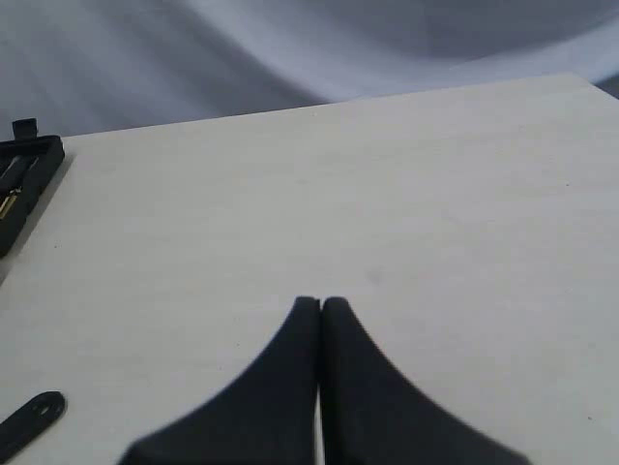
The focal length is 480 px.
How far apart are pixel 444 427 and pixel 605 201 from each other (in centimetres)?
42.5

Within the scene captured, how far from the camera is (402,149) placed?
1.726 feet

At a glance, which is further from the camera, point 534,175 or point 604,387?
point 534,175

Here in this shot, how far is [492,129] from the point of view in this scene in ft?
1.776

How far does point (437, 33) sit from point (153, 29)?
0.390m

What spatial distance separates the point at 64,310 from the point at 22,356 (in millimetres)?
44

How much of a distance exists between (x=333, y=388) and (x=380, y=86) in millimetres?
663

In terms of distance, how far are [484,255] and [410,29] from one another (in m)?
0.400

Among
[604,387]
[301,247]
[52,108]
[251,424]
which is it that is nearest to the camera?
[251,424]

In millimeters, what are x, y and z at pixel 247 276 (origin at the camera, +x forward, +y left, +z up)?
(385, 50, -53)

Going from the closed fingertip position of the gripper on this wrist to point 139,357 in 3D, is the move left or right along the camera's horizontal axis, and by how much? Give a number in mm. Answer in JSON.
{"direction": "left", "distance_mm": 118}

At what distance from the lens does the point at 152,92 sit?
2.328 feet

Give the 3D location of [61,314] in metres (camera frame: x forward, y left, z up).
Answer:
(0.375, 0.192, -0.080)

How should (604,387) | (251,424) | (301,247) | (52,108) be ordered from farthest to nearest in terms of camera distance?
1. (52,108)
2. (301,247)
3. (604,387)
4. (251,424)

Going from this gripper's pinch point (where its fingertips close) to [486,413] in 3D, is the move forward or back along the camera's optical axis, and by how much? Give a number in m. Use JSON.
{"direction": "forward", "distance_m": 0.151}

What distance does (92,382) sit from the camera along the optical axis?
0.319 metres

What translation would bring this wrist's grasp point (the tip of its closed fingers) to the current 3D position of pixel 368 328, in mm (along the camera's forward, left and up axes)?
(208, -40, -47)

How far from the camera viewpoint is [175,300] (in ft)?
1.220

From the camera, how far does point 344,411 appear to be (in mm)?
68

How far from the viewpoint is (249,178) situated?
0.510m

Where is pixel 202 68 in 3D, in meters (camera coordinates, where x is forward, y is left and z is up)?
(0.688, 0.152, 0.205)

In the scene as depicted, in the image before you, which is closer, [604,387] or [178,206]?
[604,387]

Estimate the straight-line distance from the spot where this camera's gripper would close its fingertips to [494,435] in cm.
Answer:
19.3

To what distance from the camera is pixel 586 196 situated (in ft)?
1.385

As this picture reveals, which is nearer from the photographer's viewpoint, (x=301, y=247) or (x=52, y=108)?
(x=301, y=247)

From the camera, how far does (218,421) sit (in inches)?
2.46

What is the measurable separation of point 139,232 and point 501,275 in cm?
31.8
